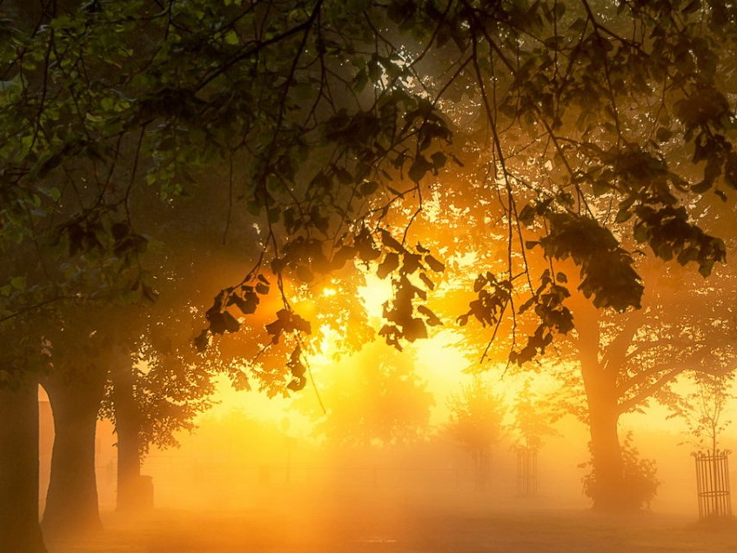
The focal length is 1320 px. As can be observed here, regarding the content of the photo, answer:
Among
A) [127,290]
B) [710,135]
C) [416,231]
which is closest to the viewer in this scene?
[710,135]

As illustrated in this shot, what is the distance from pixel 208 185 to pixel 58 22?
42.2ft

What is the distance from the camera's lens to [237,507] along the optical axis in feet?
168

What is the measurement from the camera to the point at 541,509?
46.7 meters

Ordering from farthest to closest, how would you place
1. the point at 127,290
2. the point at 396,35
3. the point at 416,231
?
1. the point at 416,231
2. the point at 396,35
3. the point at 127,290

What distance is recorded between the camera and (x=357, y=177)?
680cm

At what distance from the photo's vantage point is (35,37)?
8.60 m

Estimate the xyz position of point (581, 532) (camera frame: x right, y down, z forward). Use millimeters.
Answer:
(5404, 6479, 33044)

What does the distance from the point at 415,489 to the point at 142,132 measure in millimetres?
65858

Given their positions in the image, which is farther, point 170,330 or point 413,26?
point 170,330

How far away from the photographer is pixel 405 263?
682cm

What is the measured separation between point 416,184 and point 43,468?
54.4 m

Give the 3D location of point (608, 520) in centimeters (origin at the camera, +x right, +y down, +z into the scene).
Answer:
(708, 718, 3839)

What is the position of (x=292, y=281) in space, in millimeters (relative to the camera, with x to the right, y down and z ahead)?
(-385, 27, 6860)

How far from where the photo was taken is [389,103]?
6549 millimetres

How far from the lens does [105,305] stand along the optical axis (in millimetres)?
16162

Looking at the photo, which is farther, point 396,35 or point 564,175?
point 564,175

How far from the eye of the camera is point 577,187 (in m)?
5.52

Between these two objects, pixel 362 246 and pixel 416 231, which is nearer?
pixel 362 246

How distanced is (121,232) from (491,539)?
2494 cm

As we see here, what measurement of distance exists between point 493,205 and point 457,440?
148 ft

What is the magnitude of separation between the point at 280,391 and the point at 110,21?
29011 millimetres

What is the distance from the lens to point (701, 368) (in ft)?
151
